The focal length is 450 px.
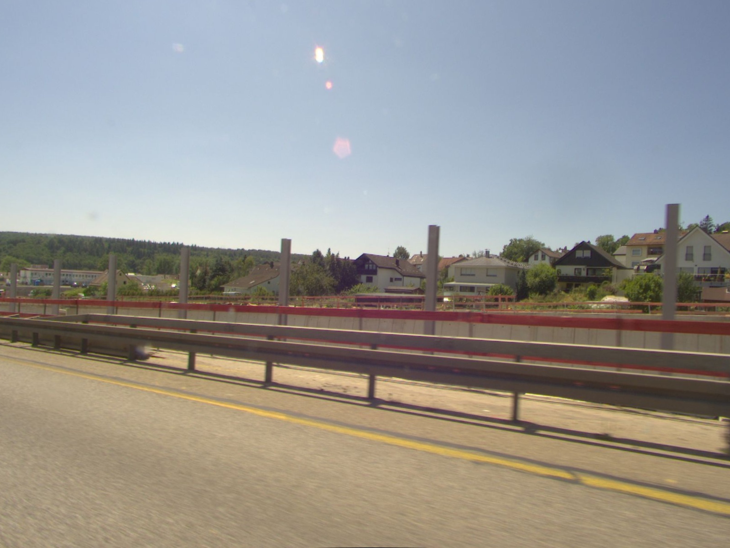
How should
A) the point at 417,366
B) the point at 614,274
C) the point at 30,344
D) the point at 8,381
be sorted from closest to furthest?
1. the point at 8,381
2. the point at 30,344
3. the point at 417,366
4. the point at 614,274

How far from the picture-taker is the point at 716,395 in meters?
24.2

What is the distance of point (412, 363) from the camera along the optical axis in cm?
3437

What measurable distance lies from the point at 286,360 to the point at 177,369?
2853 mm

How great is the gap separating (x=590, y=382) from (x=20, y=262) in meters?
33.6

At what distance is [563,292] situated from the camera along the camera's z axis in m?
69.2

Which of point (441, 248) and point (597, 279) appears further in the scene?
point (597, 279)

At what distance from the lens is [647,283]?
43.7 m

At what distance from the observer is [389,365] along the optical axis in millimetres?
35375

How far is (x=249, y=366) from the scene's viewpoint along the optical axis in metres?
8.75

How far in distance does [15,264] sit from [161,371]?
22.9 metres

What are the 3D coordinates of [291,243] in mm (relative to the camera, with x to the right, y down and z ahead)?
(-2292, -917, 14030)

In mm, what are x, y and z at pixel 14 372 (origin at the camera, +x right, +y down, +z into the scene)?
(-6177, 1676, 7936)

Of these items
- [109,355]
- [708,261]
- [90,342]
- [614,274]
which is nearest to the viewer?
[109,355]

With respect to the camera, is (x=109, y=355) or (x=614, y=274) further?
(x=614, y=274)

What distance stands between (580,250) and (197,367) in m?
77.7

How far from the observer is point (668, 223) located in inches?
330

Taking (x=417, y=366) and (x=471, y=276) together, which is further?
(x=471, y=276)

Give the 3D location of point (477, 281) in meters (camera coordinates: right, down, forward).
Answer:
(19.75, 1.19, 78.13)

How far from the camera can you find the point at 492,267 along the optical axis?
76.5m

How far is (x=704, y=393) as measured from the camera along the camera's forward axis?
24472 millimetres

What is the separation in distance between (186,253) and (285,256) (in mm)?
5023

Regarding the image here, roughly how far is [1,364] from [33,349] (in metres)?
2.29
